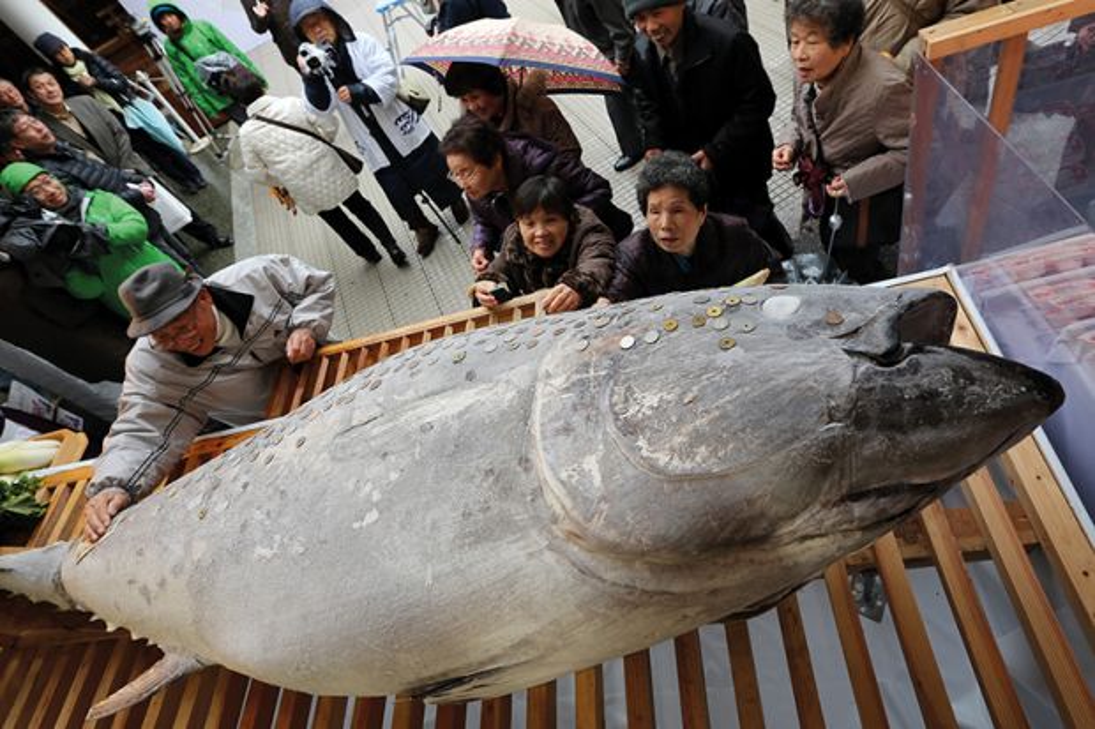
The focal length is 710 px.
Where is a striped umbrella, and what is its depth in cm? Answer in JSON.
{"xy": [521, 53], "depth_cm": 259.4}
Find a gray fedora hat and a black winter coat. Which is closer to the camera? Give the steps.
Gray fedora hat: at (158, 297), depth ≈ 205.4 cm
Black winter coat: at (710, 105), depth ≈ 263.0 cm
Depths: 205.4 < 263.0
Closer to the camera: gray fedora hat
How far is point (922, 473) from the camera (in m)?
1.16
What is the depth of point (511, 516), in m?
1.31
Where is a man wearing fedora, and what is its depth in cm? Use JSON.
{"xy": [200, 362], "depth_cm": 231.9}
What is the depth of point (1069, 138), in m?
2.19
